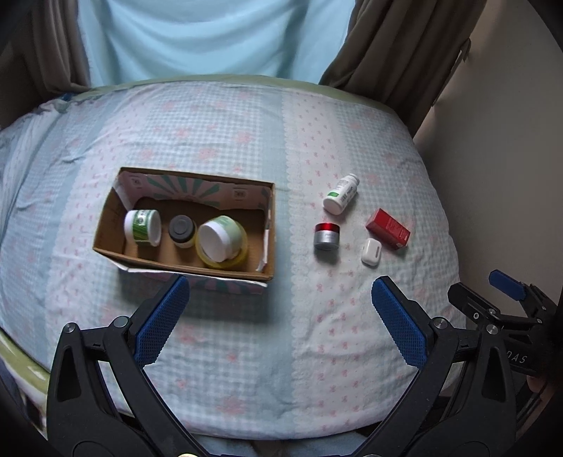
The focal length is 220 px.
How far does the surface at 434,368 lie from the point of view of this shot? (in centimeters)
It's roughly 4.2 centimeters from the lens.
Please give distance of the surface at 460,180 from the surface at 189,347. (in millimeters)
Around 948 millimeters.
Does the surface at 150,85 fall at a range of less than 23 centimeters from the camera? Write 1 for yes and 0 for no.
0
